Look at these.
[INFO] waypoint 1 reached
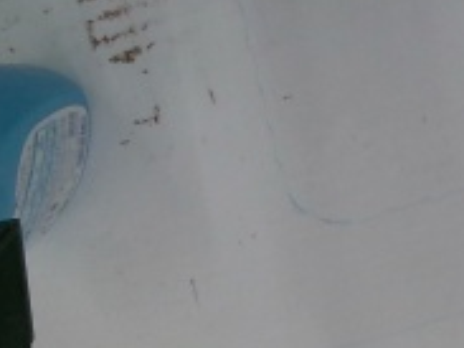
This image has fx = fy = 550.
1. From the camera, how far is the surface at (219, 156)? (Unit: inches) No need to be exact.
I'd estimate 12 in.
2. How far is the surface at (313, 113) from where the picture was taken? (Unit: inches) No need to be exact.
12 in, roughly.
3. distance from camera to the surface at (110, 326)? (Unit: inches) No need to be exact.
I'd estimate 12 in.
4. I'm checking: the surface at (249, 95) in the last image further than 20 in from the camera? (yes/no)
no
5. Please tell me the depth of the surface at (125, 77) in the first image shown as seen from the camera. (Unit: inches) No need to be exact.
Around 11 in.
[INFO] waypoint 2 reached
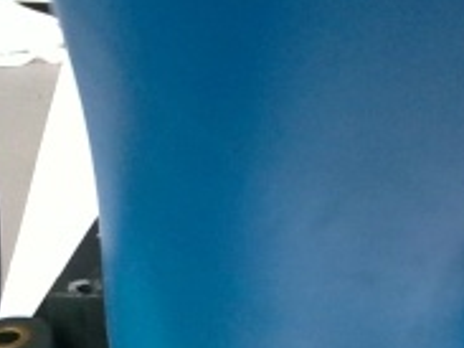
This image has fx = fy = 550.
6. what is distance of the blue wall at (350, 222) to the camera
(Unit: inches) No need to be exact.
I'd say 2 in.
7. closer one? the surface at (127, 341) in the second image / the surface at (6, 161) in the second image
The surface at (127, 341) in the second image is in front.
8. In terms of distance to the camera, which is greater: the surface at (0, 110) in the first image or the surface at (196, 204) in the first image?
Looks like the surface at (196, 204) in the first image.
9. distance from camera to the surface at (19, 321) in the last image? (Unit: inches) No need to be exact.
Maybe 3 in.
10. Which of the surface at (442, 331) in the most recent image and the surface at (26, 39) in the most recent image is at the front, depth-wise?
The surface at (442, 331) in the most recent image is the nearer one.
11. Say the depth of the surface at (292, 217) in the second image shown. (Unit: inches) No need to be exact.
Estimated at 2 in.
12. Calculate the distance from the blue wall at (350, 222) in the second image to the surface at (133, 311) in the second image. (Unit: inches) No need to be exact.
Roughly 1 in in a straight line.
